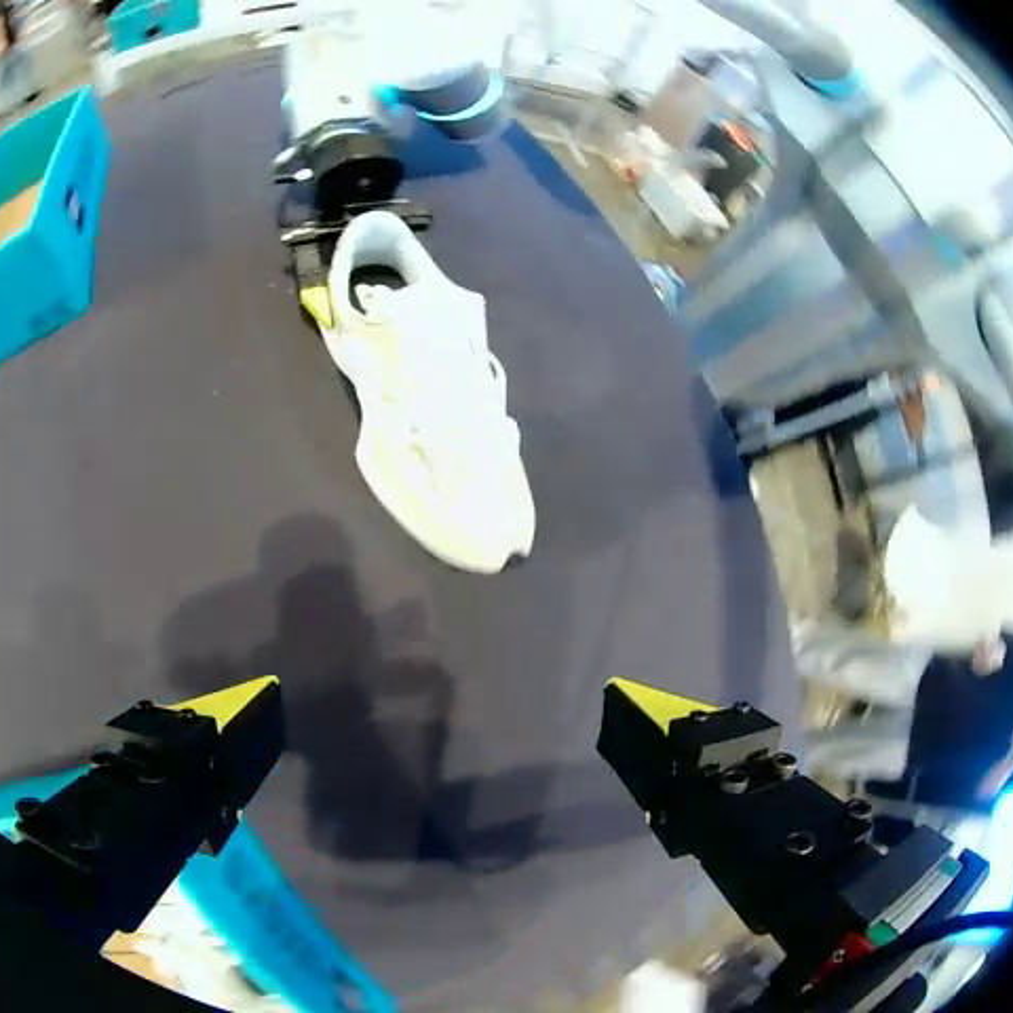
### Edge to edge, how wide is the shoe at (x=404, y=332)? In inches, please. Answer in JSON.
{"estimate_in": 4.2}

